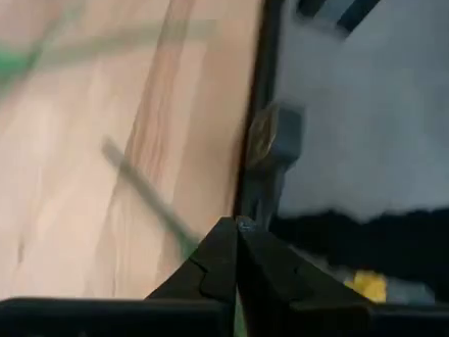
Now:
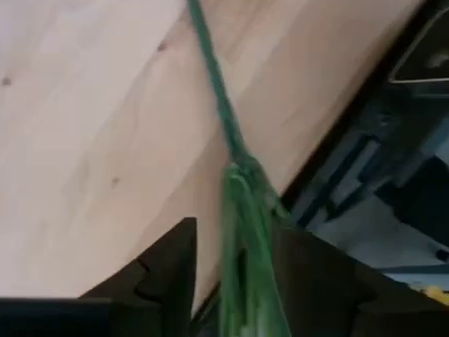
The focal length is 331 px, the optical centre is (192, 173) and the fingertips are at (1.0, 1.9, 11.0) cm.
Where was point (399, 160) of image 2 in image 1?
[271, 201]
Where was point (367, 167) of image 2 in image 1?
[262, 210]
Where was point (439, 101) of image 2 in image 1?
[272, 166]
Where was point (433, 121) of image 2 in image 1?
[274, 176]
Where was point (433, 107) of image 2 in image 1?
[271, 170]
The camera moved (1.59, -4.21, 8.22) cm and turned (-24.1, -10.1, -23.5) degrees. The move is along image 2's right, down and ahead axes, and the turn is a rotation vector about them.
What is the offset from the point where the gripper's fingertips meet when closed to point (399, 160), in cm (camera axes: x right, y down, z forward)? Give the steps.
In image 1: (271, 201)
Lens distortion: small
Without the rotation = (271, 201) rotated by (24.1, 10.1, 23.5) degrees = (349, 105)
Parallax in y = 105 − 160 = -55 px
Pixels from centre = 105 − 173 = -68 px
Depth = (focal length × move down − pixels from centre × move ahead) / parallax = (331 × (-4.21) − (-68) × 8.22) / (-55) = (-1393.51 − (-558.96)) / (-55) = -834.55 / (-55) = 15.2 cm
Right of the camera = (x − centre x) × depth / focal length = (399 − 192) × 15.2 / 331 = 9.5 cm
Down from the camera = (y − centre y) × depth / focal length = (160 − 173) × 15.2 / 331 = -0.6 cm
Offset = (right, down, depth) − fingertips = (9.5, -0.6, 15.2) − (1.0, 1.9, 11.0) = (8.5, -2.5, 4.2) cm
If I closed now, would that point be between the fingertips? no
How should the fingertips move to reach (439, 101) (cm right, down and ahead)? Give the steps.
In image 1: (272, 166)
Lens distortion: small
Without the rotation = (272, 166) rotated by (24.1, 10.1, 23.5) degrees = (373, 68)
Parallax in x = 373 − 439 = -66 px
Pixels from centre = 373 − 192 = 181 px
Depth = (focal length × move right − pixels from centre × move ahead) / parallax = (331 × 1.59 − 181 × 8.22) / (-66) = (526.29 − 1487.82) / (-66) = -961.53 / (-66) = 14.6 cm
Right of the camera = (x − centre x) × depth / focal length = (439 − 192) × 14.6 / 331 = 10.9 cm
Down from the camera = (y − centre y) × depth / focal length = (101 − 173) × 14.6 / 331 = -3.2 cm
Offset = (right, down, depth) − fingertips = (10.9, -3.2, 14.6) − (1.0, 1.9, 11.0) = (9.9, -5.1, 3.6) cm
If I closed now, would that point be between the fingertips? no
